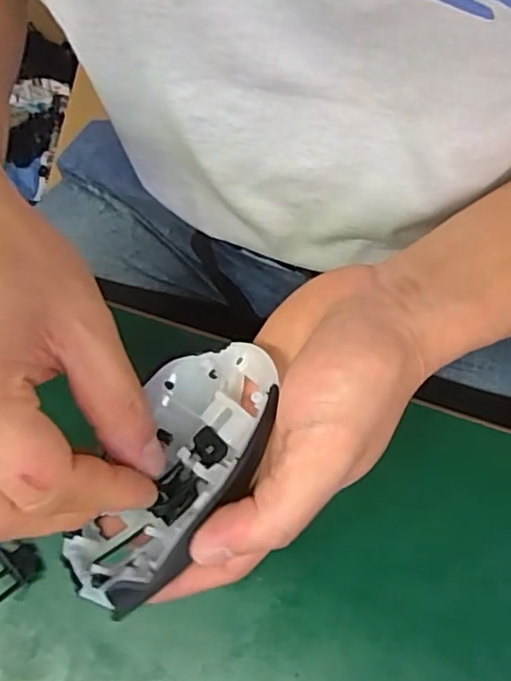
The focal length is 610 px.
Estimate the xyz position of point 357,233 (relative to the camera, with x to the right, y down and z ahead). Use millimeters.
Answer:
(60, -61, 340)

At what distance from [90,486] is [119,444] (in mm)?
25

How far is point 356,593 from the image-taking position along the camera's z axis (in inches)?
12.24

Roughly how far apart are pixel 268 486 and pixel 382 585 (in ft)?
0.42

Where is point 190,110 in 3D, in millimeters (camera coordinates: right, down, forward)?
(-29, -112, 302)

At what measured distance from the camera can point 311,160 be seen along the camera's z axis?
1.011 ft

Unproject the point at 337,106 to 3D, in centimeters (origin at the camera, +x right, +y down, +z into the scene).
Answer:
(3.9, -10.7, 27.3)

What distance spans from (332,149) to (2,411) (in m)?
0.19

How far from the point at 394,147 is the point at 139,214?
9.90 inches

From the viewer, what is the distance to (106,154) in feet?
1.61

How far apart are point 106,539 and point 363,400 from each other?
13.5cm

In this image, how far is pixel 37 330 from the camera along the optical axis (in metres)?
0.23

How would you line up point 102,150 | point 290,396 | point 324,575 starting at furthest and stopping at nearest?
1. point 102,150
2. point 324,575
3. point 290,396

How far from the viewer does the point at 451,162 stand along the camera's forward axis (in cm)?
26.9

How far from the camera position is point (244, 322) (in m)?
0.45

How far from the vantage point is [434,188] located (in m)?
0.29

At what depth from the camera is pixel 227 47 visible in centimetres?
25.8

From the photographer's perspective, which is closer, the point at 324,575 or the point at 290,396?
the point at 290,396

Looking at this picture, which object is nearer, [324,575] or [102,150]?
[324,575]

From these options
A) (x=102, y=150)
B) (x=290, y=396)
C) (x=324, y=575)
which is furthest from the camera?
(x=102, y=150)

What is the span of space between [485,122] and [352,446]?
5.72 inches

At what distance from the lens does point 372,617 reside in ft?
1.00
